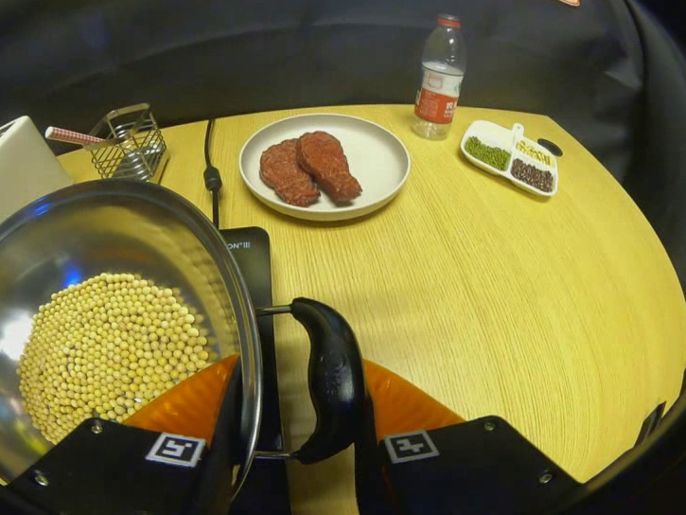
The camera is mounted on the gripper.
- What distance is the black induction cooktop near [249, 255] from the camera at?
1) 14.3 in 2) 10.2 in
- 2) 10.2 in
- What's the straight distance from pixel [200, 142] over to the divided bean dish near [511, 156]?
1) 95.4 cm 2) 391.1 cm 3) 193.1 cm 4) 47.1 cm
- 4) 47.1 cm
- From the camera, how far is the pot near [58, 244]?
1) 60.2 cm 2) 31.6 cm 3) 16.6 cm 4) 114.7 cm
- 3) 16.6 cm
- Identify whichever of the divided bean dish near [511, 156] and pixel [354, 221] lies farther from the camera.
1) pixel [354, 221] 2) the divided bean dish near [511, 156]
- 2) the divided bean dish near [511, 156]
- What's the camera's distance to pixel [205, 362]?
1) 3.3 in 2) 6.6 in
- 2) 6.6 in
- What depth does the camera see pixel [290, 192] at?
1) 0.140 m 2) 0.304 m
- 2) 0.304 m
